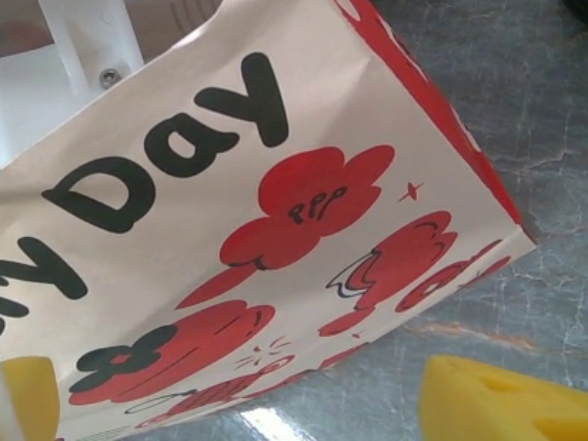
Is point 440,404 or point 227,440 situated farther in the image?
point 227,440

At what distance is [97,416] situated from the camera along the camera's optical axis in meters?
0.173

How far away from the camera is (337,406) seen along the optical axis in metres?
0.318

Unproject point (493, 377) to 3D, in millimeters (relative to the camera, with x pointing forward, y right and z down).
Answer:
(87, 29, 23)

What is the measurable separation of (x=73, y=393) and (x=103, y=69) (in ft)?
0.285

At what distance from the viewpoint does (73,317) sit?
114mm

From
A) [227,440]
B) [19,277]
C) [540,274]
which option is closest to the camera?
[19,277]

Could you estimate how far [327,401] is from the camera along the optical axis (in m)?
0.320

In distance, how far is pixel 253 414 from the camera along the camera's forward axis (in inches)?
13.32

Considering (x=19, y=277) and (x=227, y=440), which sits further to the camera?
(x=227, y=440)

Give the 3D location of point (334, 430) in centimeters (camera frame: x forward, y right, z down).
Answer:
(31.6, 2.1, 11.3)

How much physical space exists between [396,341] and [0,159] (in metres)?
0.231

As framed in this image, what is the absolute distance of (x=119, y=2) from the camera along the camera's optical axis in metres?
0.137

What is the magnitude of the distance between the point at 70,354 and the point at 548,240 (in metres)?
0.239

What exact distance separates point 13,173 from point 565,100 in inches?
11.23

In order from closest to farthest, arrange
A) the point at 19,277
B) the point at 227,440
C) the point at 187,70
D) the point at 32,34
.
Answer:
the point at 187,70 < the point at 19,277 < the point at 32,34 < the point at 227,440

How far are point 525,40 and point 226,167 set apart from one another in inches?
10.56

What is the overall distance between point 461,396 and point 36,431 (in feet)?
0.207

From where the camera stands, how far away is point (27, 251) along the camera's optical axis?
93 millimetres

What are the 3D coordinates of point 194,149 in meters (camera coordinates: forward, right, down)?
(0.090, -0.016, -0.012)

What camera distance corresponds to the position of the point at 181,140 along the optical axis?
0.087 m

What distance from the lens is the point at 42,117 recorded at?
0.453 feet

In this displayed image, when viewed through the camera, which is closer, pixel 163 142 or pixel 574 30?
pixel 163 142
